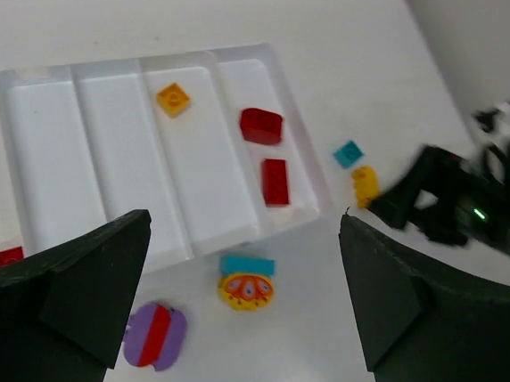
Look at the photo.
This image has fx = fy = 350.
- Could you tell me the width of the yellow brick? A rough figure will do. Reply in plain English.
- The yellow brick is approximately 4 centimetres in width.
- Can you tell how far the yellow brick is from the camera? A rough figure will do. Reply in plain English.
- In camera coordinates, the yellow brick has a depth of 46 centimetres.
